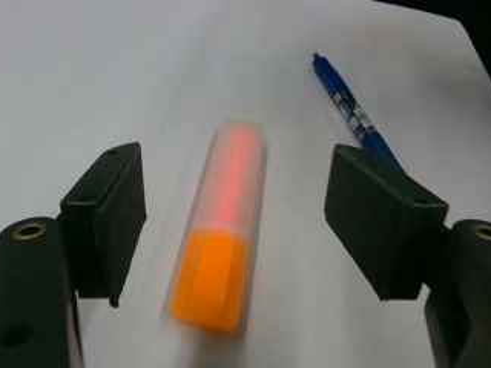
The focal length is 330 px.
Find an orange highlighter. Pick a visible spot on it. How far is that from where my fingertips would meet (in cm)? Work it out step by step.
Where the fingertips would meet: at (242, 203), depth ≈ 11.2 cm
Orange highlighter: at (206, 304), depth ≈ 12.4 cm
Forward = object depth - fingertip depth = 12.4 - 11.2 = 1.2 cm
Right of the fingertips ≈ -1.2 cm
Down from the fingertips ≈ 3.9 cm
Straight-line distance = √(forward² + right² + down²) = √(1.2² + (-1.2)² + 3.9²) = 4.3 cm
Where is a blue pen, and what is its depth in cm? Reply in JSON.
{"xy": [370, 140], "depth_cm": 19.8}
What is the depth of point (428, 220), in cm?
7.3
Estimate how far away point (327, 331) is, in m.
0.13
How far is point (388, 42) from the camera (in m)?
0.30
